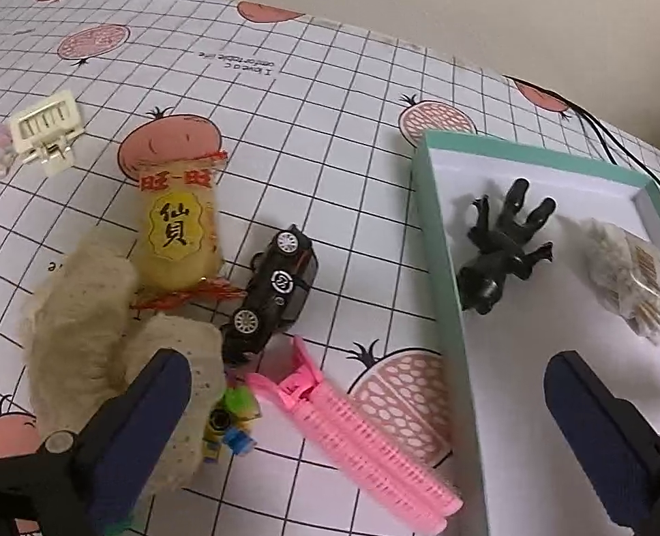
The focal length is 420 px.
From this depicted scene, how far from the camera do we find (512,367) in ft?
0.680

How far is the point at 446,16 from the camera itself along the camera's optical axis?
0.347 m

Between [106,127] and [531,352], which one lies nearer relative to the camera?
[531,352]

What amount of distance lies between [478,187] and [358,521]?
0.714 feet

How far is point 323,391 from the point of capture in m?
0.170

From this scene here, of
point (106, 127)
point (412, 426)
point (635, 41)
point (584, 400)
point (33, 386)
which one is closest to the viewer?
point (584, 400)

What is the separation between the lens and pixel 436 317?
21.7 centimetres

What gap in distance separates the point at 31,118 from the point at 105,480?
0.254 metres

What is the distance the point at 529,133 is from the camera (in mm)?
320

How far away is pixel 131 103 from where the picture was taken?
0.880 feet

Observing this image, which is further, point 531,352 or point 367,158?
point 367,158

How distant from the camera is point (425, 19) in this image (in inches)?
13.95

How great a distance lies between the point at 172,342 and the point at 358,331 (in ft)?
0.322

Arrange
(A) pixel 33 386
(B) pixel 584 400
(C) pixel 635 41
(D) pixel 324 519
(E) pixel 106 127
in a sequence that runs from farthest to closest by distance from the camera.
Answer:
(C) pixel 635 41, (E) pixel 106 127, (D) pixel 324 519, (A) pixel 33 386, (B) pixel 584 400

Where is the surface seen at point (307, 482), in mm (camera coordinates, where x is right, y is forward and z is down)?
(-11, 170, 96)

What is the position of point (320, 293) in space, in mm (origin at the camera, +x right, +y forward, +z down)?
(-5, 218, 13)

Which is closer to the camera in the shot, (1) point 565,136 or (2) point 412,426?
(2) point 412,426

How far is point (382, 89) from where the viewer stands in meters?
0.314

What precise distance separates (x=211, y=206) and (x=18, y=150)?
147 mm

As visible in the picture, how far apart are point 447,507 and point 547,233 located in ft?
0.631

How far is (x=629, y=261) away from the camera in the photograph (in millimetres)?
214

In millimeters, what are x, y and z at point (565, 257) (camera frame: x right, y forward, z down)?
(157, 250, -5)

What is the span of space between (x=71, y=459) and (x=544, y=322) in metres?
0.238
